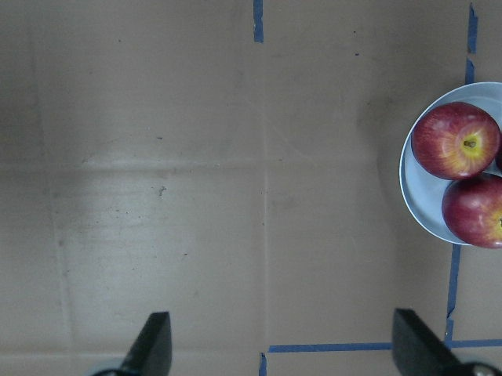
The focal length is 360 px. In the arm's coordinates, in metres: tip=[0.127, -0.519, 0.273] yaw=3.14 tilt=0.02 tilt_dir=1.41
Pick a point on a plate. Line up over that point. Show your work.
Plate: at (422, 189)
Where the gripper would land: (264, 212)
Offset right in the picture ≈ 0.181 m
Offset up in the picture ≈ 0.023 m
Picture right, in the arm's axes = (cos(yaw), sin(yaw)) = (cos(3.14), sin(3.14)) = (-1.000, 0.002)
Picture up, in the arm's axes = (-sin(yaw), cos(yaw)) = (-0.002, -1.000)
Move = offset right × picture right + offset up × picture up = 0.181 × (-1.000, 0.002) + 0.023 × (-0.002, -1.000) = (-0.181, -0.023) m
Target = tip + move = (0.127, -0.519) + (-0.181, -0.023) = (-0.054, -0.542) m
Distance to move = √((-0.181)² + (-0.023)²) = 0.182 m
Already lined up (within 0.02 m)? 0.182 ≥ 0.02, so no
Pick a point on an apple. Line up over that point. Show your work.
Apple: at (456, 139)
Where the gripper would land: (264, 212)
Offset right in the picture ≈ 0.182 m
Offset up in the picture ≈ 0.080 m
Picture right, in the arm's axes = (cos(yaw), sin(yaw)) = (cos(3.14), sin(3.14)) = (-1.000, 0.002)
Picture up, in the arm's axes = (-sin(yaw), cos(yaw)) = (-0.002, -1.000)
Move = offset right × picture right + offset up × picture up = 0.182 × (-1.000, 0.002) + 0.080 × (-0.002, -1.000) = (-0.182, -0.080) m
Target = tip + move = (0.127, -0.519) + (-0.182, -0.080) = (-0.055, -0.599) m
Distance to move = √((-0.182)² + (-0.080)²) = 0.199 m
Already lined up (within 0.02 m)? 0.199 ≥ 0.02, so no
